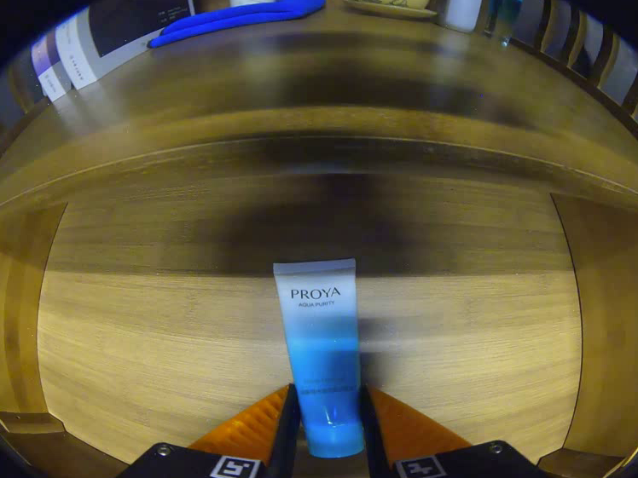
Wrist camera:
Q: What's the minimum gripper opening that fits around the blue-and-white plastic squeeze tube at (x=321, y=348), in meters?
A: 0.030
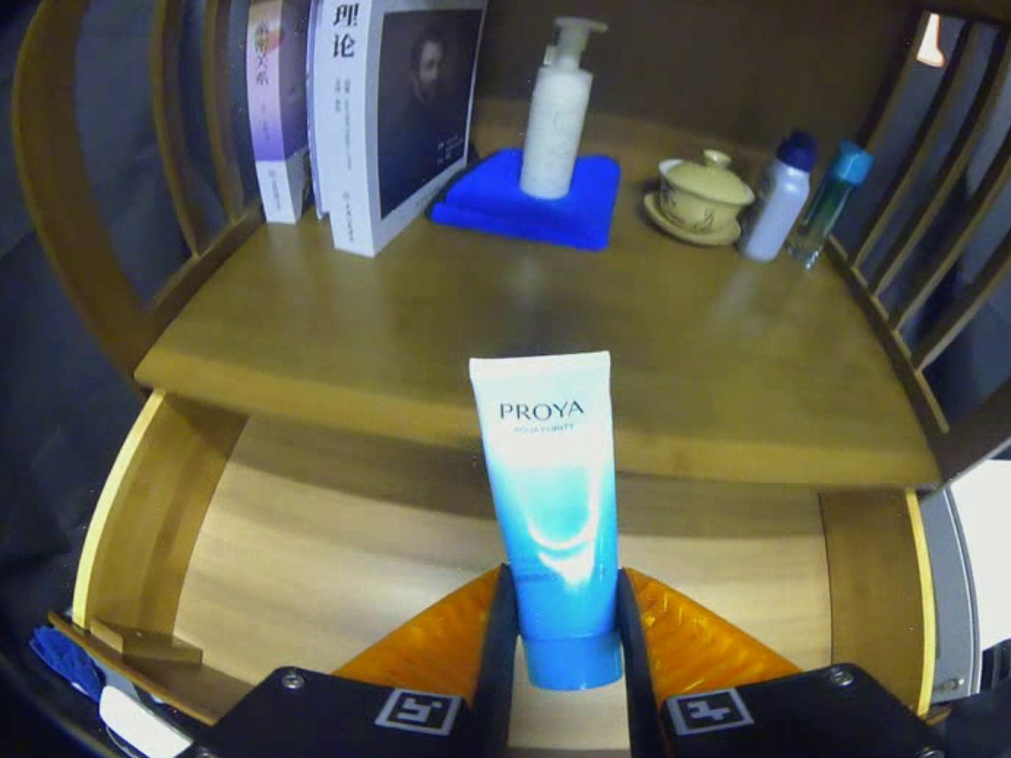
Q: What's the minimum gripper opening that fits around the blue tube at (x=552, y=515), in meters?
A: 0.032
